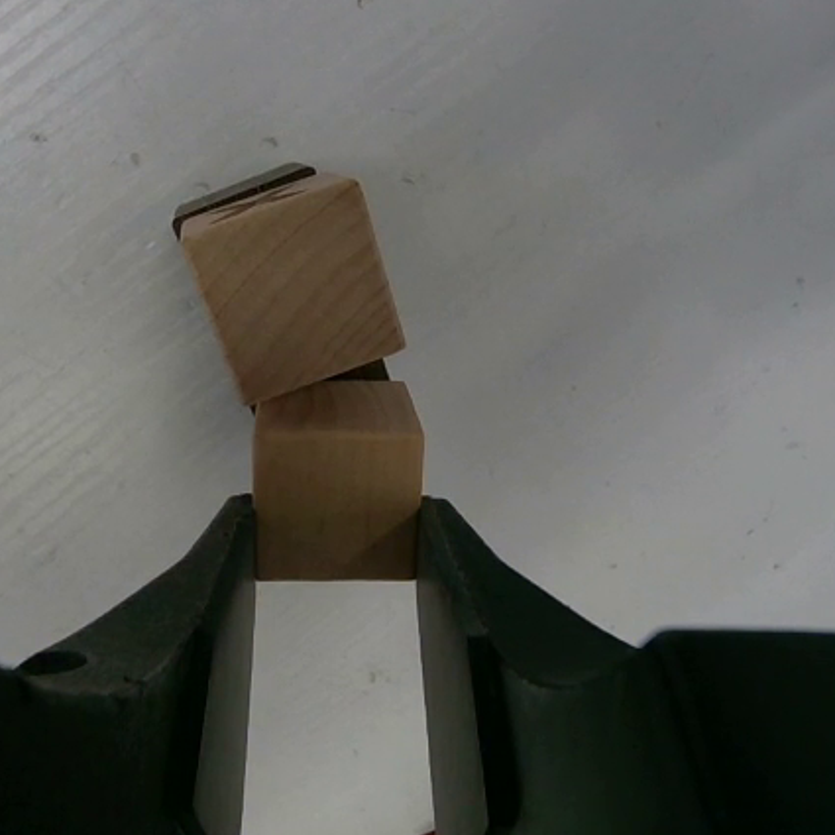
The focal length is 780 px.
Which side of the wood block tower would you tap to send it away from the middle of the picture, left or right? -> right
If you pan a magnifier upward starting at the photo's bottom edge, which of the wood block tower or the light tan block @ (334, 470) does it pass over first? -> the light tan block
